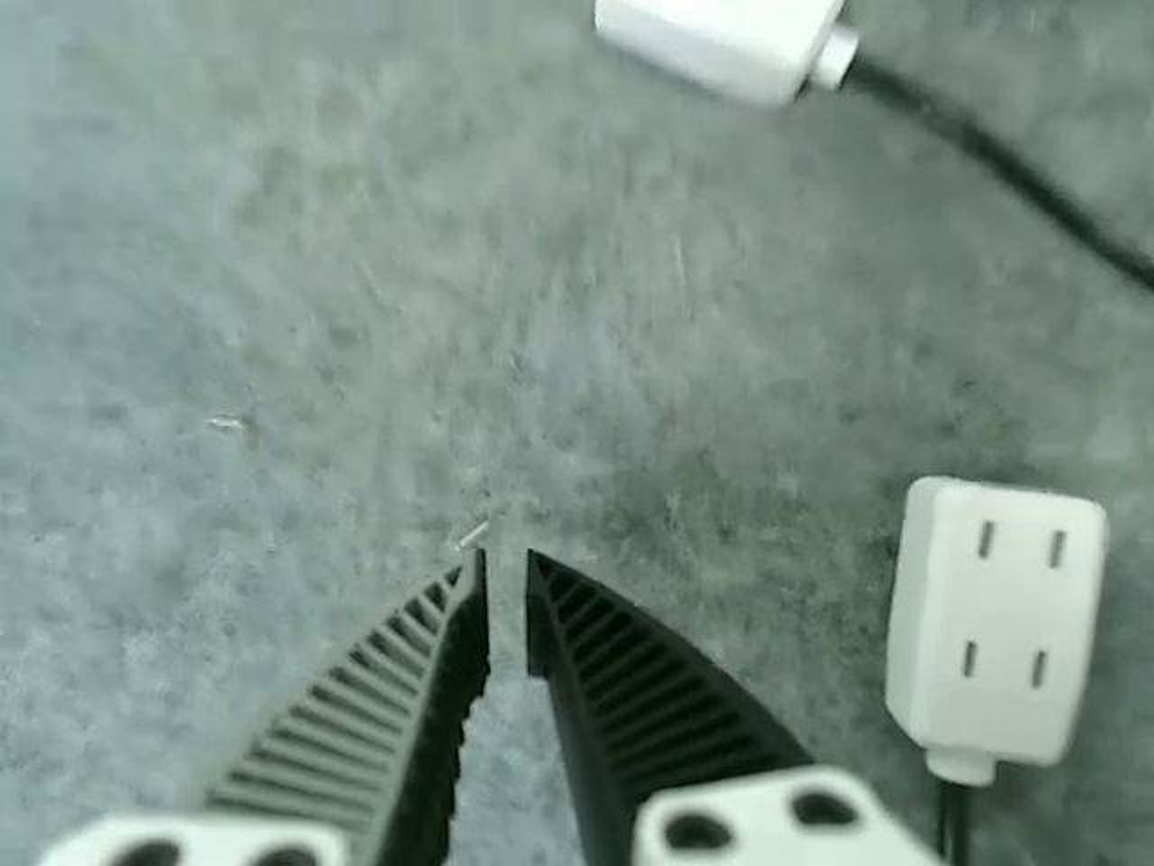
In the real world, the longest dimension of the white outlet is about 5 centimetres.
